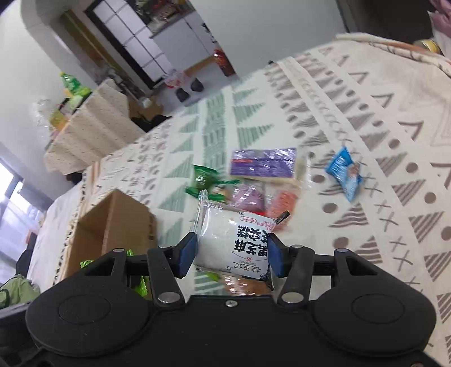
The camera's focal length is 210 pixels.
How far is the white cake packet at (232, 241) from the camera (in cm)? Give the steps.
Physical size ≈ 4.4 cm
Opposite edges: (226, 272), (239, 209)
Apparent size = sqrt((239 - 226)^2 + (272 - 209)^2) = 64 px
Distance from the camera = focal length * physical size / apparent size = 210 * 4.4 / 64 = 14.4 cm
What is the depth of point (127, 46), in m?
2.420
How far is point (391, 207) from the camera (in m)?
0.178
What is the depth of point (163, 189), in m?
0.419
